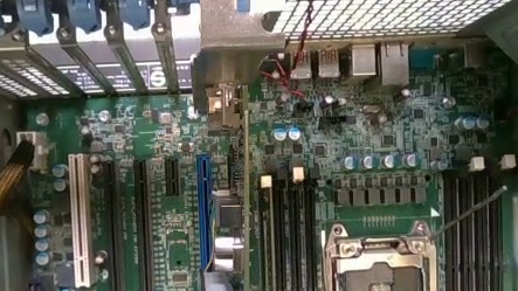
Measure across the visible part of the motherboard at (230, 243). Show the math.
Actual size ≈ 31.6 cm
Opposite edges: (33, 246), (510, 241)
Apparent size = sqrt((510 - 33)^2 + (246 - 241)^2) = 477 px
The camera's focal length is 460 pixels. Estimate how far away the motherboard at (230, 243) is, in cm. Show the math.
Depth = focal length * actual size / apparent size = 460 * 31.6 / 477 = 30.5 cm
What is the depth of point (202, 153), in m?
0.303
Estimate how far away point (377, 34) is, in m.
0.259
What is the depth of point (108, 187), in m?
0.302
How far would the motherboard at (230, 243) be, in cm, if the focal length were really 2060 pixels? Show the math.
Depth = focal length * actual size / apparent size = 2060 * 31.6 / 477 = 136.5 cm
